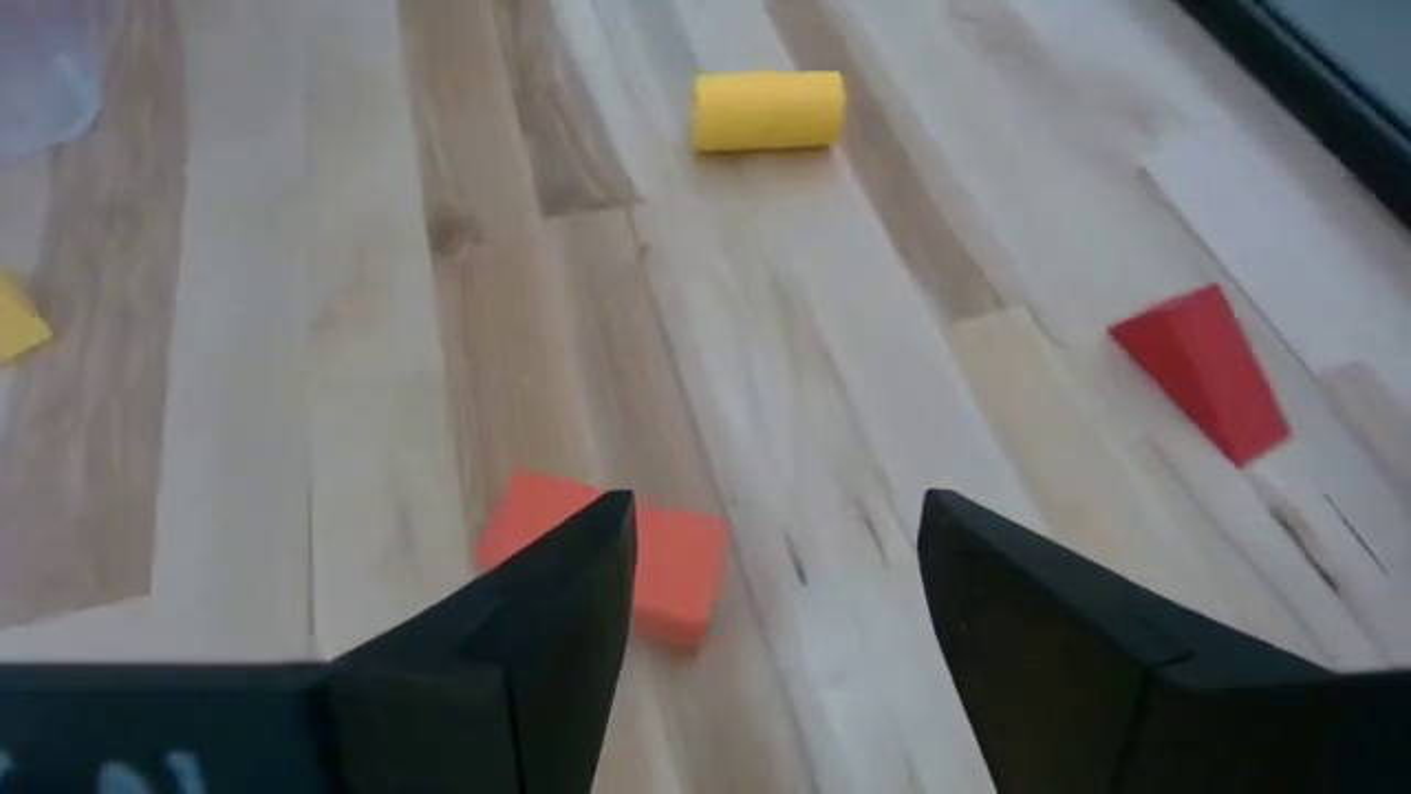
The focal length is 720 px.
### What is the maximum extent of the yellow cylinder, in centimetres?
6.2

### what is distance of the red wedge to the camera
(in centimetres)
24.5

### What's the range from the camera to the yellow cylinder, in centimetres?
28.7

